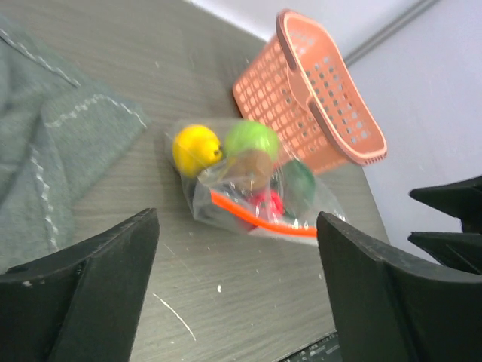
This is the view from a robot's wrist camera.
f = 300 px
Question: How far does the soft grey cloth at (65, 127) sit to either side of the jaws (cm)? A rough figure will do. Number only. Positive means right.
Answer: -21

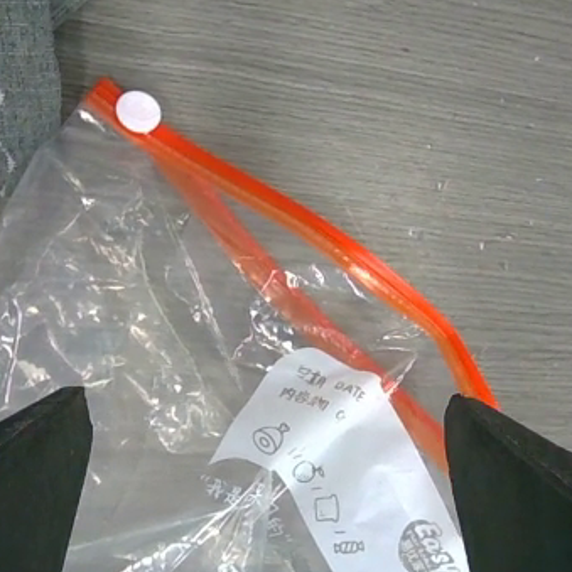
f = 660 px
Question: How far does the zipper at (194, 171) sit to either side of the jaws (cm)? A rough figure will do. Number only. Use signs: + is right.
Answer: -3

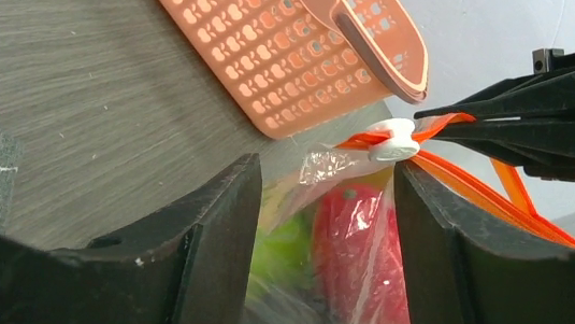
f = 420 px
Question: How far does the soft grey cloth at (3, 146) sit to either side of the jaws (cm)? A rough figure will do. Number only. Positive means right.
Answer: -18

